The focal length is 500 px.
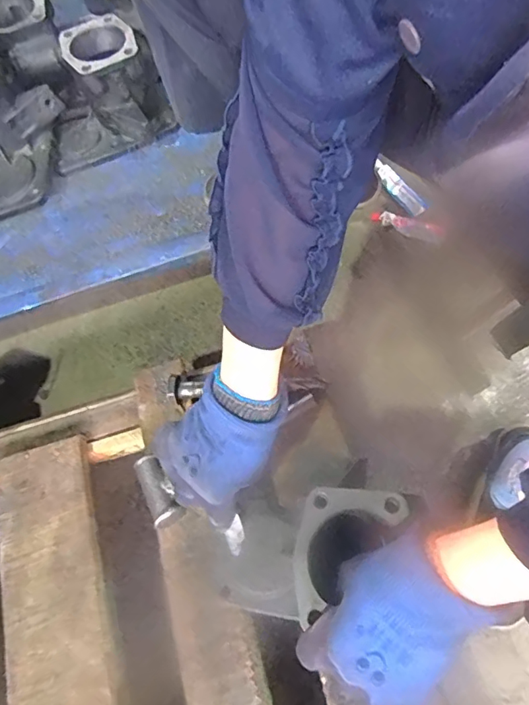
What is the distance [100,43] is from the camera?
2.202 ft

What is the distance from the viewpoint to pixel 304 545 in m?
0.393

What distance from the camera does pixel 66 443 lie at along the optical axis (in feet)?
1.988

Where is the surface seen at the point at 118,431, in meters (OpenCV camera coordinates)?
(-0.168, 0.090, 0.616)

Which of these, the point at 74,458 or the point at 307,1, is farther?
the point at 74,458

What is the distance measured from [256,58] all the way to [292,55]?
2.5 cm

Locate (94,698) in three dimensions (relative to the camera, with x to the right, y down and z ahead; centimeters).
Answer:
(-15.0, 31.2, 49.5)

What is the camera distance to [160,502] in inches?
21.17

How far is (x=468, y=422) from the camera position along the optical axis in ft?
2.161

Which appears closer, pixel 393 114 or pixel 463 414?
pixel 393 114

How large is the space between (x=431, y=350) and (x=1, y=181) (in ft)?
2.140

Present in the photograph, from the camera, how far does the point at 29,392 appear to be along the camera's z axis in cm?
77.0

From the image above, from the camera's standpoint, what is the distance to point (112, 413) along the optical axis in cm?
62.6

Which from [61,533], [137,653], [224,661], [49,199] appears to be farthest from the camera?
[49,199]

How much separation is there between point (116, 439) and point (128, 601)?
0.199 metres

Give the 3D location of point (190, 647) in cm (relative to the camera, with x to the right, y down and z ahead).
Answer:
(-6.6, 27.4, 49.7)

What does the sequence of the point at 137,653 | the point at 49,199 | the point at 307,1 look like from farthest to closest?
1. the point at 49,199
2. the point at 137,653
3. the point at 307,1

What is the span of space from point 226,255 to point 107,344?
1.534 feet

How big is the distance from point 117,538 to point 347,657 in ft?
1.332

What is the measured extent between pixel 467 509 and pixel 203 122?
1.756 feet

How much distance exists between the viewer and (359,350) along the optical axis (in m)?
0.693

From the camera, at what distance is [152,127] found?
0.719 metres

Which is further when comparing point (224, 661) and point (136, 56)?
point (136, 56)
